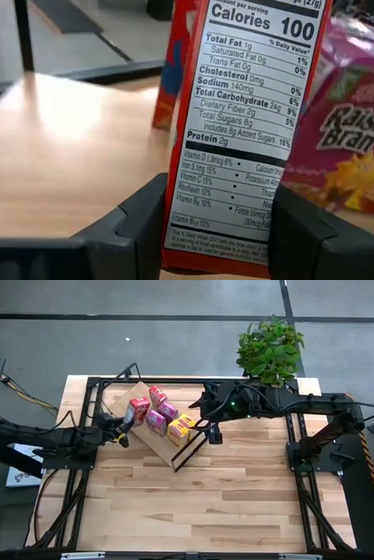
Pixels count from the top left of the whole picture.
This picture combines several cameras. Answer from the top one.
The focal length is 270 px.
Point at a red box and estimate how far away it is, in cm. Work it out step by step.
Position in the image: (250, 119)
Edge pixels: (179, 112), (293, 137)
Size in the image = sqrt((293 - 179)^2 + (137 - 112)^2) = 117 px
True size ≈ 3.8 cm
Depth = focal length * true size / size in the image = 270 * 3.8 / 117 = 8.8 cm
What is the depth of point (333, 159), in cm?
16.0
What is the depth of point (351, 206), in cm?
22.1
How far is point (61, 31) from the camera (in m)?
2.415
